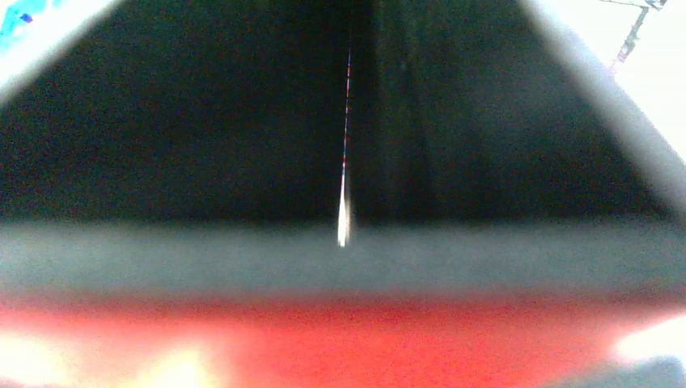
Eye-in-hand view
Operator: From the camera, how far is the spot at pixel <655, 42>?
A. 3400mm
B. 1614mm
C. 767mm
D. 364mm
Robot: D. 364mm
